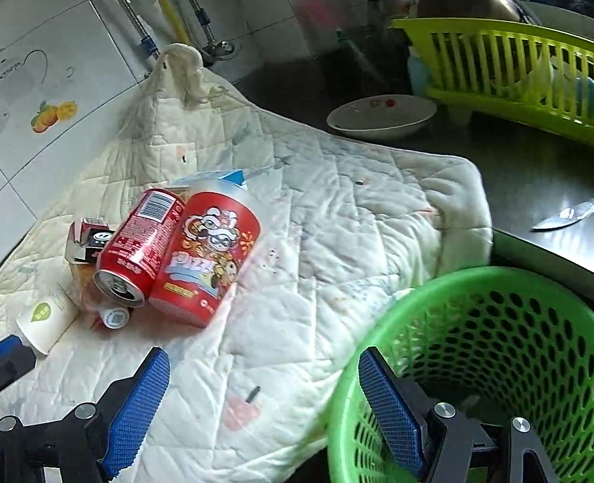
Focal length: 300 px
Tell me the depth offset from the spot at pixel (191, 193) to the spot at pixel (433, 145). [millimeters]
My estimate is 106 millimeters.
From the camera, how far is the spot at pixel (76, 86) in millimeters?
Its depth is about 405 millimeters.
What's the camera depth reading for the spot at pixel (271, 184) in millimeters?
I'd estimate 400 millimeters.
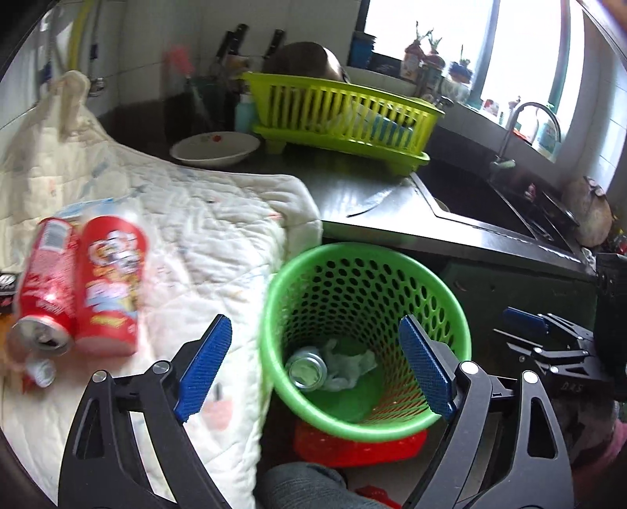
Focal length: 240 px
Tell me the depth offset from the spot at pixel (240, 403) to the spot at pixel (219, 105). [millimeters]
My estimate is 398 millimeters.
From the camera, how far is the spot at pixel (420, 266) in millimeters?
Its depth is about 345 millimeters.
What's the camera depth reading for the spot at pixel (310, 177) in millimeters?
I'd estimate 432 millimeters.
